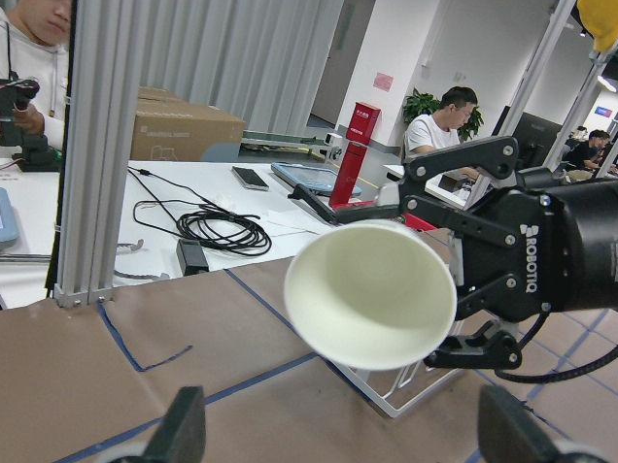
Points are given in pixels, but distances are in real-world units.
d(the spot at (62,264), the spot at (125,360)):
5.7 inches
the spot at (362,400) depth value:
23.8 inches
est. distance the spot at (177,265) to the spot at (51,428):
18.9 inches
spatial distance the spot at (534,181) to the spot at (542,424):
22.2 inches
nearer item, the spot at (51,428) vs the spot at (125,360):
the spot at (51,428)
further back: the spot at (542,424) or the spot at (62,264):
the spot at (542,424)
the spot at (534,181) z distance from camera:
10.6 inches
